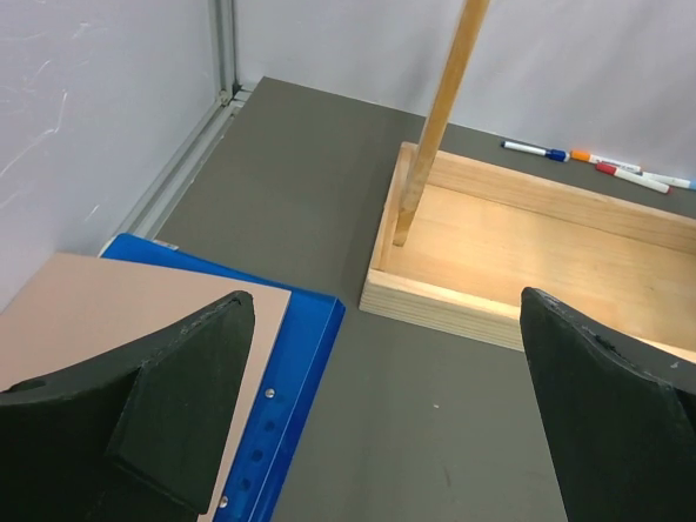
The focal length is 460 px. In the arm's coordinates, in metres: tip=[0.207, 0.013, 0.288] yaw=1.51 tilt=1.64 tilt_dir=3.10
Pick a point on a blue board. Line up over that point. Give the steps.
Blue board: at (314, 315)
Going straight down, the gripper lands at: (314, 516)
Error right in the picture ~ -0.020 m
Error up in the picture ~ 0.168 m
Picture right, in the arm's axes = (cos(yaw), sin(yaw)) = (cos(1.51), sin(1.51)) = (0.061, 0.998)
Picture up, in the arm's axes = (-sin(yaw), cos(yaw)) = (-0.998, 0.061)
Move = error right * picture right + error up * picture up = -0.020 * (0.061, 0.998) + 0.168 * (-0.998, 0.061) = (-0.169, -0.010) m
Target = tip + move = (0.207, 0.013) + (-0.169, -0.010) = (0.038, 0.003) m
Length of the move = sqrt((-0.169)**2 + (-0.010)**2) = 0.169 m
Already lined up (within 0.02 m)? 0.169 >= 0.02, so no
